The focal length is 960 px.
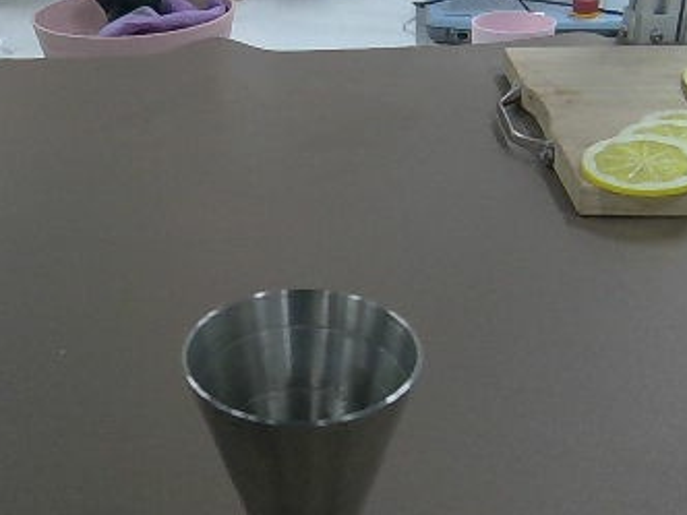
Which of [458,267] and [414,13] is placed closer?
[458,267]

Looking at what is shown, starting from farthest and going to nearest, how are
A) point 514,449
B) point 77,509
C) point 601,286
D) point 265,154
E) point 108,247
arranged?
point 265,154
point 108,247
point 601,286
point 514,449
point 77,509

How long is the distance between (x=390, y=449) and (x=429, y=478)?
0.062ft

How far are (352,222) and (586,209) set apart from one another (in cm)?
11.7

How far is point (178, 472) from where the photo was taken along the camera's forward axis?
331 mm

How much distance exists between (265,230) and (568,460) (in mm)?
208

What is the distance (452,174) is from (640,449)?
237 mm

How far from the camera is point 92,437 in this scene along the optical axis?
34.7 centimetres

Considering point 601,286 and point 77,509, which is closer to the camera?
point 77,509

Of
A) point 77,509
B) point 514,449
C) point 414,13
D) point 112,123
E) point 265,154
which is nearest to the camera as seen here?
point 77,509

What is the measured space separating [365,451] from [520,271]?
28.5 centimetres

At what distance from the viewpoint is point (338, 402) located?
0.712 ft

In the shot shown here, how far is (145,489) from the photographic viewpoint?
0.324 metres

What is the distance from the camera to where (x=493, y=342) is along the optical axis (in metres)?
0.406

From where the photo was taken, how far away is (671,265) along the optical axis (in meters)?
0.463

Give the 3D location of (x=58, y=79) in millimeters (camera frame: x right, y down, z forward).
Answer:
(-216, -136, 712)

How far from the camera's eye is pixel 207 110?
649 millimetres

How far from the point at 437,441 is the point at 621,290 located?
0.140 m

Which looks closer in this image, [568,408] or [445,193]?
[568,408]

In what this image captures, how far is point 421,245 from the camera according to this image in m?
0.480

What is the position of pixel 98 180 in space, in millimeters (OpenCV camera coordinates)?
(-142, -45, 547)

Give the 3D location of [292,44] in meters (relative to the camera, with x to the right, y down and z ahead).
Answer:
(-0.060, -0.251, 1.129)

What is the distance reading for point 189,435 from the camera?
0.349 metres
